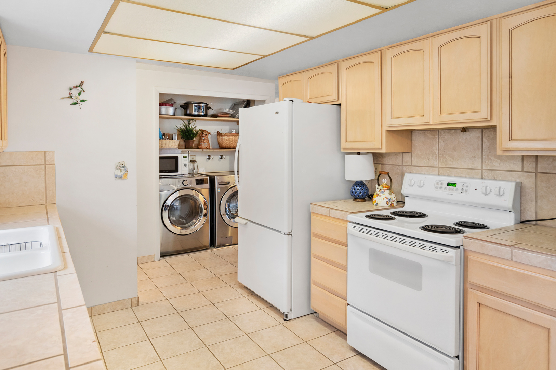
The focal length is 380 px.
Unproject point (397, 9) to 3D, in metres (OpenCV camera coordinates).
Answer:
(0.62, -0.91, 1.97)

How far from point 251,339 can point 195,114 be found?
312cm

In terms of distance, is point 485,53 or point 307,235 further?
point 307,235

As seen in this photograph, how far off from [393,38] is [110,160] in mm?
2234

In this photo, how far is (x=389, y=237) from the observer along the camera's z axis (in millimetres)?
2133

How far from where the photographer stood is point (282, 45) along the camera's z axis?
2.61m

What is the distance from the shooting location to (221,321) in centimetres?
286

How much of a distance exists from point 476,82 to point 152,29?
1875 millimetres

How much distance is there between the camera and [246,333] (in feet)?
8.79

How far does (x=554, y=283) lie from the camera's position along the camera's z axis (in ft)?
4.92

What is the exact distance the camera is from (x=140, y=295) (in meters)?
3.36

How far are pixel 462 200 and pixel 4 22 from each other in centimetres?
284

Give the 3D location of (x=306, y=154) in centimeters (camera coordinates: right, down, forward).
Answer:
(22, -23, 289)

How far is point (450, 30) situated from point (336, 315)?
1.96 meters

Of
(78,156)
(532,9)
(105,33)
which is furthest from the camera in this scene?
(78,156)

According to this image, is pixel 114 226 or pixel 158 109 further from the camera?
pixel 158 109

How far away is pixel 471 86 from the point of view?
2131mm

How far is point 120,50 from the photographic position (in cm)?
270

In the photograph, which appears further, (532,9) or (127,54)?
(127,54)

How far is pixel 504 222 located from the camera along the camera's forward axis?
7.01 feet

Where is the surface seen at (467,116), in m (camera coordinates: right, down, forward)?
(1.08, -0.39, 2.16)

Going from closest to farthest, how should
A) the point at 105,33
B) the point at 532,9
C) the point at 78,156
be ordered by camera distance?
the point at 532,9
the point at 105,33
the point at 78,156

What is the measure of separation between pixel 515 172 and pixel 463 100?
0.51m
